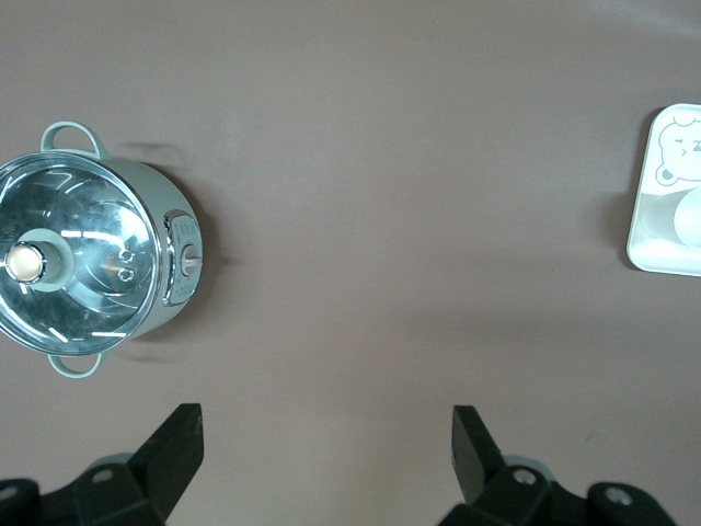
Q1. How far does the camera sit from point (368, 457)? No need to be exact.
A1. 65 cm.

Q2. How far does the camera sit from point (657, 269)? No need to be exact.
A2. 58 cm.

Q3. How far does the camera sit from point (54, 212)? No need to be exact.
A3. 53 cm.

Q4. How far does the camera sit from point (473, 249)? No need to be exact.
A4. 60 cm.

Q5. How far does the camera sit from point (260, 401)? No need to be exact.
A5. 65 cm.

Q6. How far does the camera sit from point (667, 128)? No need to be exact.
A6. 56 cm.

